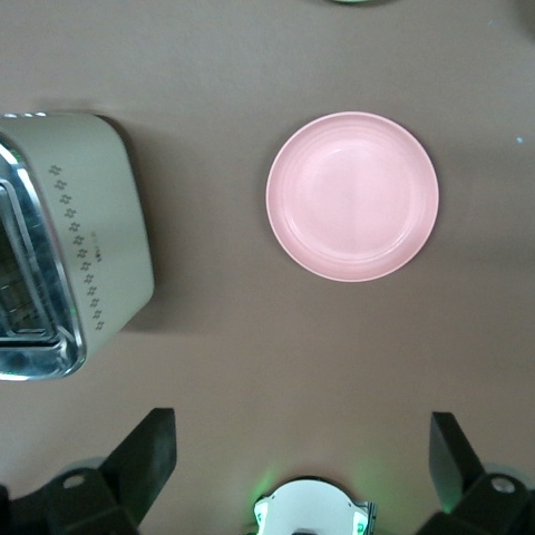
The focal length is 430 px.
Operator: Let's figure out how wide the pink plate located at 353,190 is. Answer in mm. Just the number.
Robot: 201
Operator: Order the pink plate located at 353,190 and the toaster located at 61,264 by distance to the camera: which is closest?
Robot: toaster
